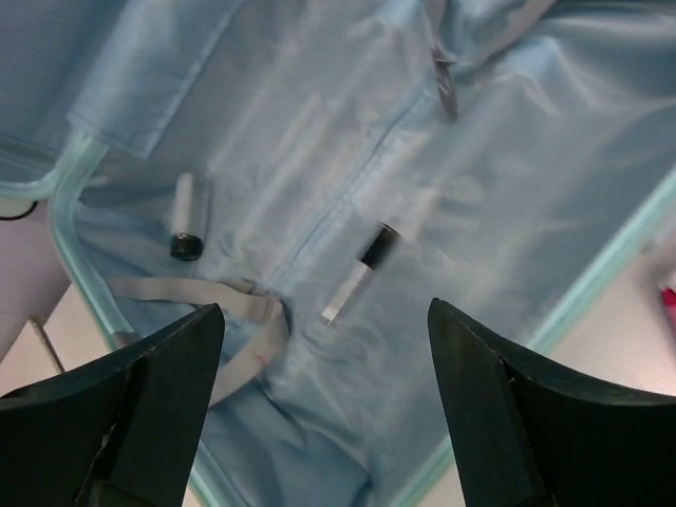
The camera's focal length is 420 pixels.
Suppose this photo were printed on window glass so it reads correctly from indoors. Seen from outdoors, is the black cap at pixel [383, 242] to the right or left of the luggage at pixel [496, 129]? Right
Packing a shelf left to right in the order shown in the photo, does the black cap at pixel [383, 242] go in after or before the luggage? Before
